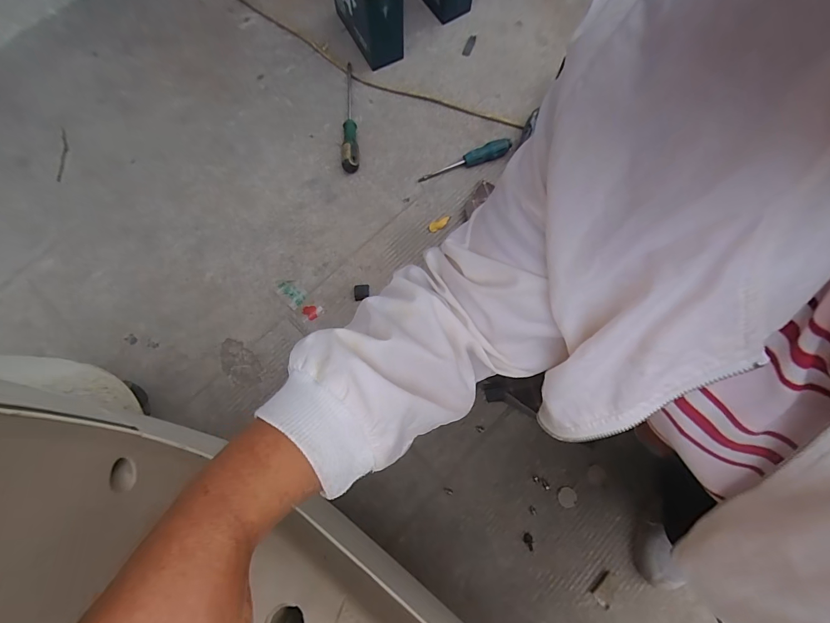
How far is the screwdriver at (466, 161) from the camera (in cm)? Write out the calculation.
Opposite edges: (420, 178), (511, 147)
Actual span across the line of sight ≈ 18.9 cm
Span in pixels = √((511 − 420)² + (178 − 147)²) = 96 px
Focal length ≈ 380 px
Distance = focal length × actual span ÷ span in pixels = 380 × 18.9 ÷ 96 = 74.8 cm
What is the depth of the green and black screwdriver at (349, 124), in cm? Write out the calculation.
Opposite edges: (350, 63), (350, 174)
Actual span across the line of sight ≈ 22.1 cm
Span in pixels = 174 − 63 = 111 px
Distance = focal length × actual span ÷ span in pixels = 380 × 22.1 ÷ 111 = 75.7 cm
